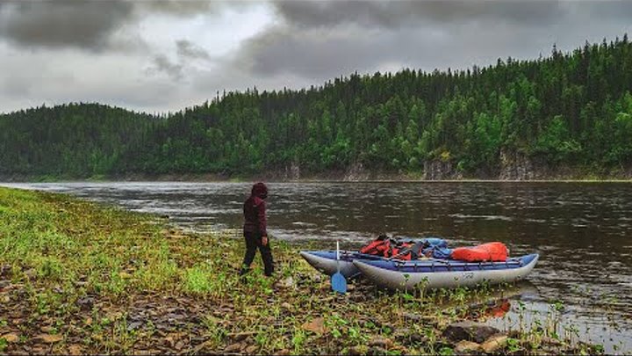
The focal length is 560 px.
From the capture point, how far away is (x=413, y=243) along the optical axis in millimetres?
18672

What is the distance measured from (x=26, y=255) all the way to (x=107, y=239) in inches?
272

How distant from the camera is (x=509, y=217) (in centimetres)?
4256

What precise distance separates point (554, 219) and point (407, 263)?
90.7 feet

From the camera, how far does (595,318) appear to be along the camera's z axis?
1460cm

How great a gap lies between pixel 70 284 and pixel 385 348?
8.20 metres

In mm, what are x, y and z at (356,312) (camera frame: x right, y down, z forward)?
(1012, 3331, 13945)

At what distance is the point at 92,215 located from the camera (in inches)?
1622

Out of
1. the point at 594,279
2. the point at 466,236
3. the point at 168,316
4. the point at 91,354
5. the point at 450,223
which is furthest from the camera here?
the point at 450,223

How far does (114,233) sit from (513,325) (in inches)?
825

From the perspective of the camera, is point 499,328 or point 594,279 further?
point 594,279

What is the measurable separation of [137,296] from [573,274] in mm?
15396

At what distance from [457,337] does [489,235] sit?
22053 millimetres

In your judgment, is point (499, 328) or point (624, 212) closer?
point (499, 328)

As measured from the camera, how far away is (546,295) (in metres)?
17.5

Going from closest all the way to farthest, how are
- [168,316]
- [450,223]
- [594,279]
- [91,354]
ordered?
1. [91,354]
2. [168,316]
3. [594,279]
4. [450,223]

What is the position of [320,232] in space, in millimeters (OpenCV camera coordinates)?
(301, 3391, 35031)

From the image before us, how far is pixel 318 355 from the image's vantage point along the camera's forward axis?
9.83 meters

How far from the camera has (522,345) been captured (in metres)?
11.0

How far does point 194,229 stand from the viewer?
36.3m

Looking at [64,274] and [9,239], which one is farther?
[9,239]

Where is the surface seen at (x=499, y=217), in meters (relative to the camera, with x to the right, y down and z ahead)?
(13.92, 2.99, 42.56)

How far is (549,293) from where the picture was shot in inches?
701
